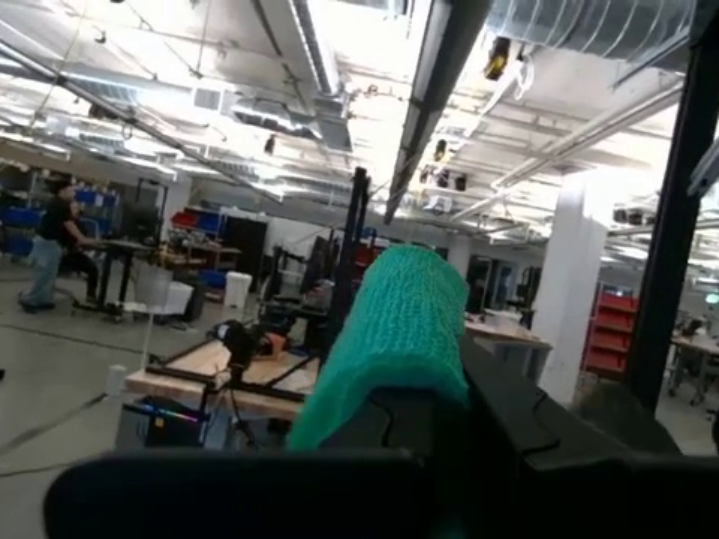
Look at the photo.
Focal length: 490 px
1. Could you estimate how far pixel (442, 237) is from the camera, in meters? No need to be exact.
5.45 m.
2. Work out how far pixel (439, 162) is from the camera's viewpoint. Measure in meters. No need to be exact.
5.46 m.
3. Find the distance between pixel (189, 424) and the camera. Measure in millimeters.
2244 mm.
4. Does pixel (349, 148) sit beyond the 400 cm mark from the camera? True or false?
True.
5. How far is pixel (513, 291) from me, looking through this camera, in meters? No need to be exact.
5.13 m.
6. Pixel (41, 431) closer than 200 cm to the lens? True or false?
False.
